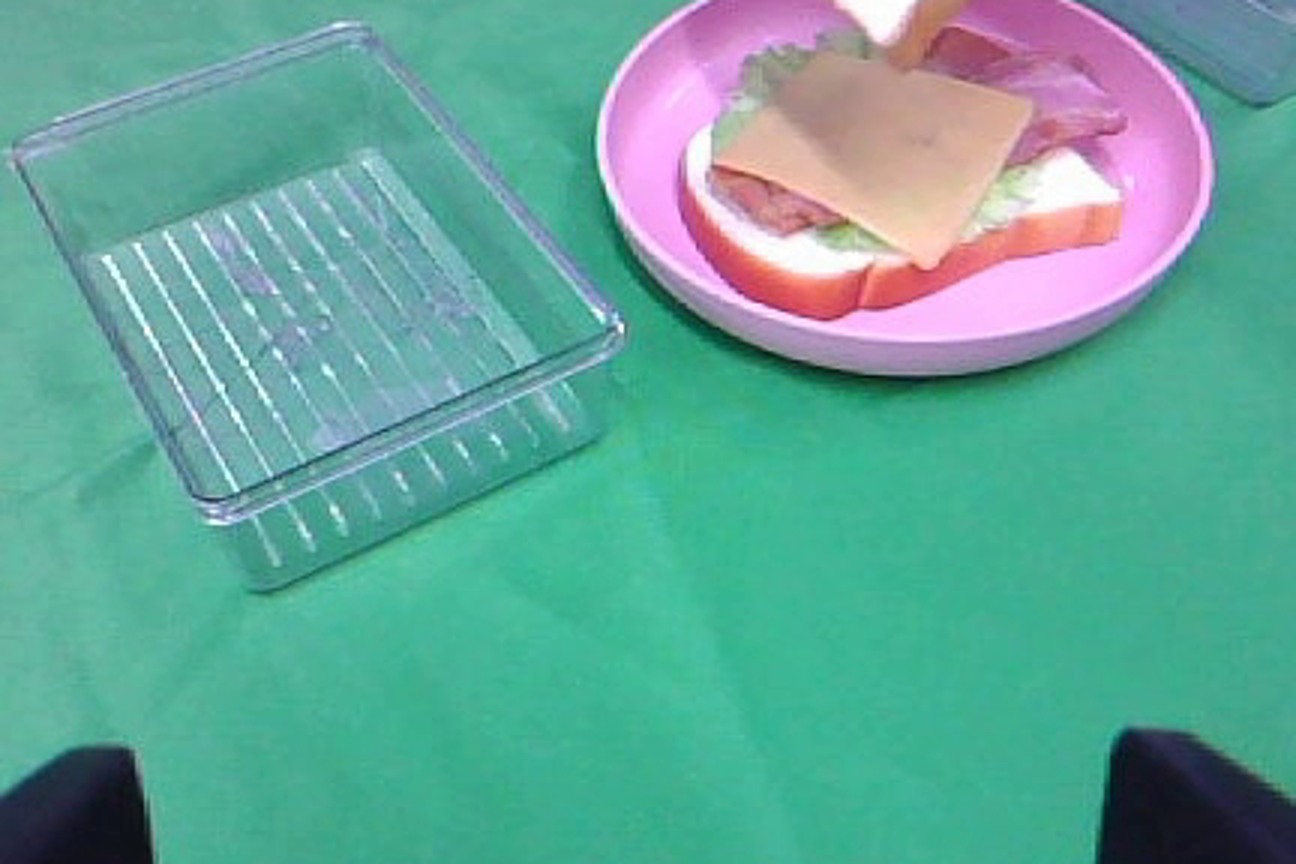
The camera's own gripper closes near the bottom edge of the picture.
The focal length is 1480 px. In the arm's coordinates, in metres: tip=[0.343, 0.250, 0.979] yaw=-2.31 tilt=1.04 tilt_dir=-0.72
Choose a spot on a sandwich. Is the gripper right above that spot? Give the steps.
Sandwich: pixel (847, 187)
Going straight down, the gripper lands: below the picture
Gap right in the picture ≈ 0.076 m
Gap up in the picture ≈ 0.332 m
Picture right, in the arm's axes = (cos(yaw), sin(yaw)) = (cos(-2.31), sin(-2.31)) = (-0.674, -0.739)
Picture up, in the arm's axes = (-sin(yaw), cos(yaw)) = (0.739, -0.674)
Move = gap right * picture right + gap up * picture up = 0.076 * (-0.674, -0.739) + 0.332 * (0.739, -0.674) = (0.194, -0.280) m
Goal = tip + move = (0.343, 0.250) + (0.194, -0.280) = (0.537, -0.030) m
Distance to move = sqrt(0.194^2 + (-0.280)^2) = 0.341 m
Lined up (within 0.02 m)? 0.341 >= 0.02, so no
